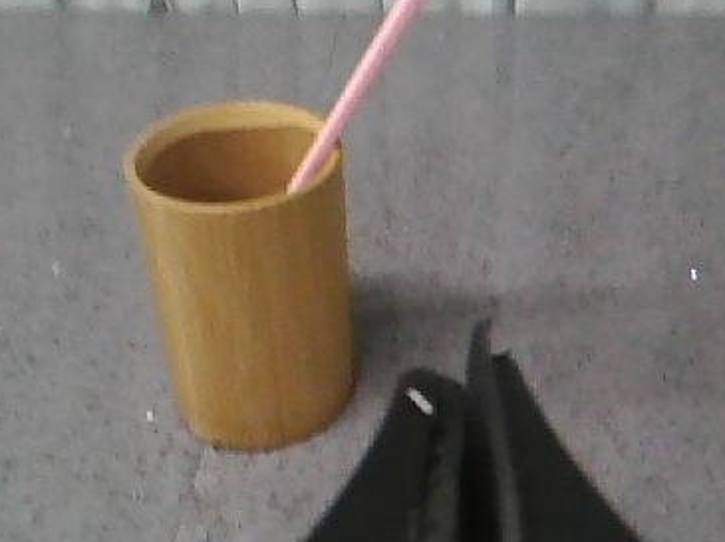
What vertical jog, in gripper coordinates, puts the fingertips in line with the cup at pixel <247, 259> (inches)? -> Down by 3.3 inches
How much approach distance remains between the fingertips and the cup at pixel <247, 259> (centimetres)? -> ~22.5 centimetres
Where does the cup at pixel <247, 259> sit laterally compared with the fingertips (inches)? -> Left by 3.0 inches
